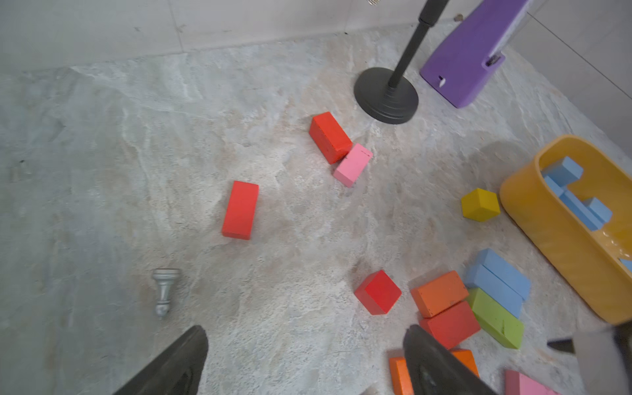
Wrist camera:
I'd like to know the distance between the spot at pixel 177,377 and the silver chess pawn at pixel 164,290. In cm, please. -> 15.3 centimeters
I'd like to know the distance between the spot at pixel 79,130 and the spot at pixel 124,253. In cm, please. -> 15.8 centimeters
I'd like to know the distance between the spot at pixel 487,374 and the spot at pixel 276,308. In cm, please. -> 22.7 centimeters
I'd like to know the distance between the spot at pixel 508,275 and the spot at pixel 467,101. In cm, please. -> 28.8 centimeters
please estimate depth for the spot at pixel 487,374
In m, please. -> 0.228 meters
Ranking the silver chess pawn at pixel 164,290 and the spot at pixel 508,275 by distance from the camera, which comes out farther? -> the spot at pixel 508,275
